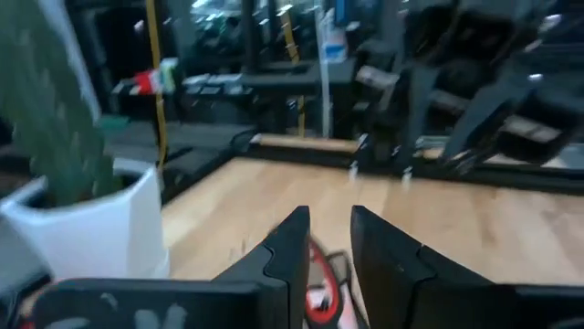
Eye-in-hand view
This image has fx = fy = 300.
**For this image, determine the depth of pixel (547, 122). [m]**
0.233 meters.

**Given pixel (437, 228) and pixel (377, 228), return the one closer to the camera.**
Pixel (377, 228).

**how far is it pixel (437, 228) to pixel (547, 122)
[m]**
0.250 meters.

